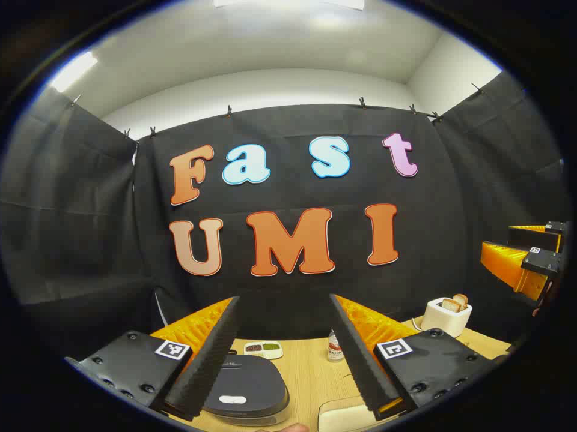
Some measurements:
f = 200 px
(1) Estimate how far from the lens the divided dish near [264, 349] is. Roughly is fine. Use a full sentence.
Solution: The camera is separated from the divided dish near [264, 349] by 61 centimeters.
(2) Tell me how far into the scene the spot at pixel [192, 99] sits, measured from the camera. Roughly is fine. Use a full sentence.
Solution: Measured from the camera, the spot at pixel [192, 99] is 94 centimeters away.
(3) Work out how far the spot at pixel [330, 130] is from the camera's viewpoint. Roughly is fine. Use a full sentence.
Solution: From the viewpoint of this photo, the spot at pixel [330, 130] is 81 centimeters away.
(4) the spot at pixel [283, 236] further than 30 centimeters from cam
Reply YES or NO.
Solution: YES.
